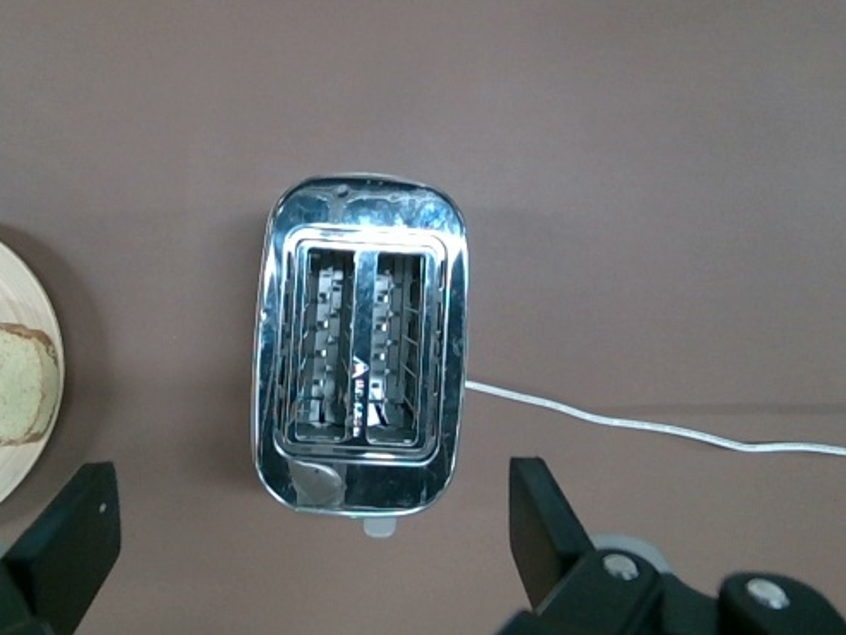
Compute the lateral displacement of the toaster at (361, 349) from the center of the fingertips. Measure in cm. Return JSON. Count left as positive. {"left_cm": -1.6}
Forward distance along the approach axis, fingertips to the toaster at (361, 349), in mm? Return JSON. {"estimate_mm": 322}
